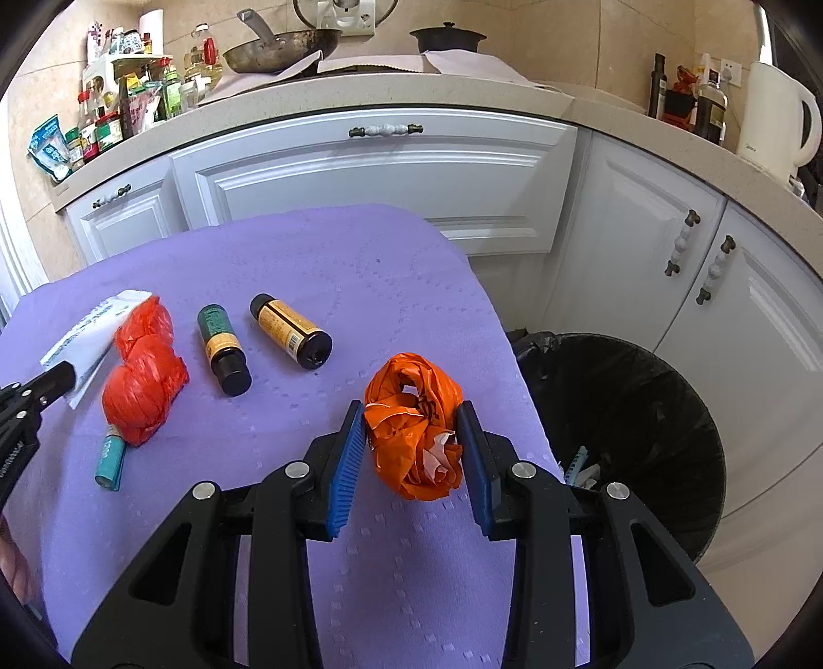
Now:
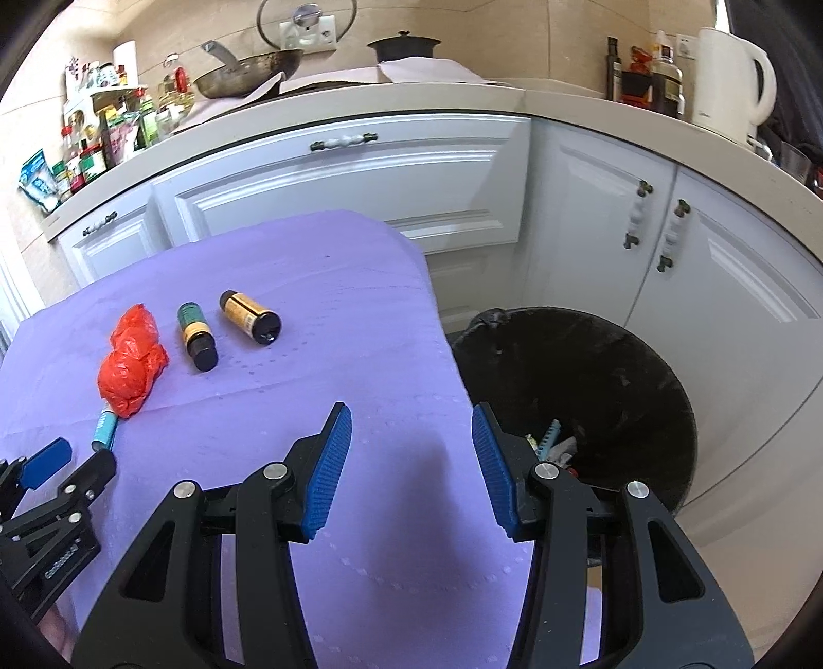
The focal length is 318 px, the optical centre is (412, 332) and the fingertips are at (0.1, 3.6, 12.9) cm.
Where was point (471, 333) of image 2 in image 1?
[524, 357]
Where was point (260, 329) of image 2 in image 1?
[307, 351]
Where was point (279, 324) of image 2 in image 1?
[330, 346]
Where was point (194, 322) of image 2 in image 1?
[221, 333]
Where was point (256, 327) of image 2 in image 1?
[303, 349]
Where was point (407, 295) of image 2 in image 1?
[479, 321]
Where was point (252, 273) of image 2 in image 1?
[288, 271]
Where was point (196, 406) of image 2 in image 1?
[224, 443]
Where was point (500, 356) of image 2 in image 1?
[545, 381]
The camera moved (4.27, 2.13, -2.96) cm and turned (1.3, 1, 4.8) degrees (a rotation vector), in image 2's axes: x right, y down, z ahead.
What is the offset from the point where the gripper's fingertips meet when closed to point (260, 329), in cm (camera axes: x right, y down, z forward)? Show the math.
Match in image 1: (307, 351)
Lens distortion: too large to triangulate
Estimated depth: about 19.4 cm
Right of the camera: about -10.1 cm
Down from the camera: about -0.2 cm
Offset = (right, down, depth) - fingertips = (-10.1, -0.2, 19.4) - (0.1, 3.6, 12.9) = (-10.2, -3.8, 6.5) cm
Would closing now pinch that exact spot? no
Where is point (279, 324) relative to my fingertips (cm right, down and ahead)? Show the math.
Match in image 1: (330, 346)
Lens distortion: too large to triangulate
Estimated depth: about 20.5 cm
Right of the camera: about -9.1 cm
Down from the camera: about -0.5 cm
Offset = (right, down, depth) - fingertips = (-9.1, -0.5, 20.5) - (0.1, 3.6, 12.9) = (-9.2, -4.1, 7.6) cm
Would closing now pinch that exact spot? no
